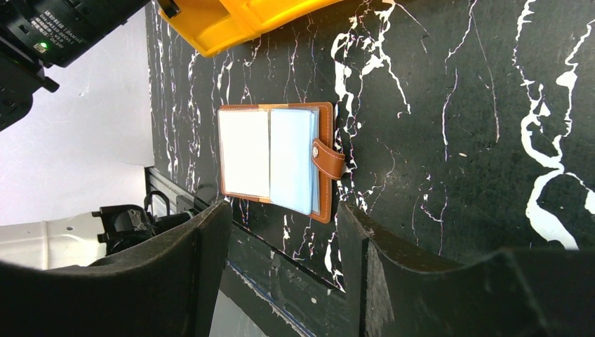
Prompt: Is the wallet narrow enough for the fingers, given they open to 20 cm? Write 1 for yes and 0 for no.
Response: 1

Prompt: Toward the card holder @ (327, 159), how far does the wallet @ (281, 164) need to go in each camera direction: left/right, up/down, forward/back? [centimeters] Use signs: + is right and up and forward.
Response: [4, 0, -5]

